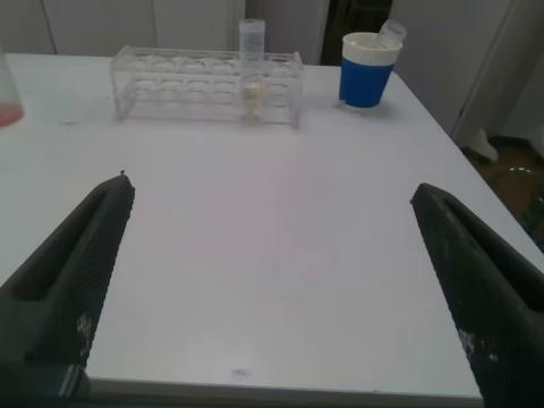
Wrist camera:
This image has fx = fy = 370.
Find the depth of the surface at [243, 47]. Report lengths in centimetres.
Looks like 43.6 centimetres.
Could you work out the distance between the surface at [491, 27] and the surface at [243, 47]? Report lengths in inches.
Estimated: 53.0 inches.
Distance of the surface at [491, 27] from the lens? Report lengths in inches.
Looks like 55.0 inches.
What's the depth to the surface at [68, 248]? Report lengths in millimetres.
It's roughly 85 millimetres from the lens.
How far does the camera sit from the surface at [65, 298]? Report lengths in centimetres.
Close to 7.4 centimetres.
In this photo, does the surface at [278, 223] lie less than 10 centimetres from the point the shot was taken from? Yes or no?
No.
